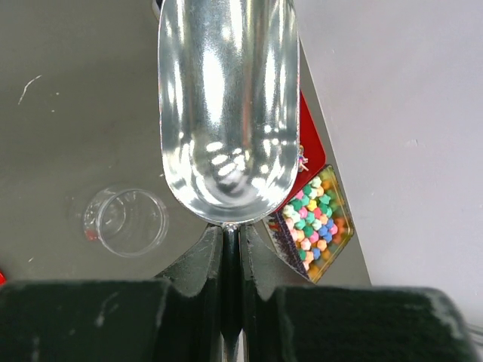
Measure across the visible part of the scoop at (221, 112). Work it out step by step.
Actual span ≈ 5.7 cm
Edges: (160, 112), (298, 112)
Span in pixels = 298 − 160 = 138 px
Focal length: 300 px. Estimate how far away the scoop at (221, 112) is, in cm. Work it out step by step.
Distance from the camera = focal length × actual span ÷ span in pixels = 300 × 5.7 ÷ 138 = 12.4 cm
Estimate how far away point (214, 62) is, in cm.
11.6
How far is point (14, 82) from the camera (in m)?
0.314
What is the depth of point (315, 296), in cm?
3.3
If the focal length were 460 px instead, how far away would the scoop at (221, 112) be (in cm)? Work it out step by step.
Distance from the camera = focal length × actual span ÷ span in pixels = 460 × 5.7 ÷ 138 = 19.0 cm
